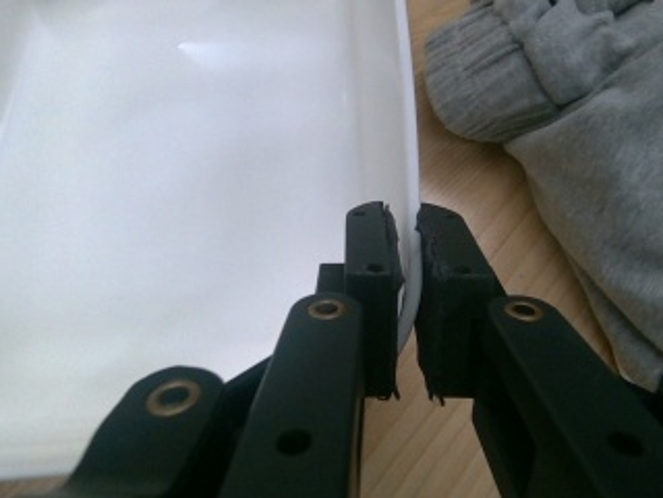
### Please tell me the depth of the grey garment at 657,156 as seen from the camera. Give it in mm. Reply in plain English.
Roughly 136 mm from the viewpoint.

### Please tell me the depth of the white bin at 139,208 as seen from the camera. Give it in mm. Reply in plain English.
Roughly 206 mm from the viewpoint.

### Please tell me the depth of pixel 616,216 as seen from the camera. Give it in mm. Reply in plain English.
Roughly 143 mm from the viewpoint.

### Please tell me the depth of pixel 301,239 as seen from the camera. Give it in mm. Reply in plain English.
Roughly 193 mm from the viewpoint.

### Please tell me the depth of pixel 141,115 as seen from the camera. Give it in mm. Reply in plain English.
Roughly 222 mm from the viewpoint.

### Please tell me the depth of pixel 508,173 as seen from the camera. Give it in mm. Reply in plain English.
Roughly 210 mm from the viewpoint.

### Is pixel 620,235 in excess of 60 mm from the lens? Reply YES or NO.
YES

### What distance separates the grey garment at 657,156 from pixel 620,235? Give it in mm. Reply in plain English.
roughly 28 mm

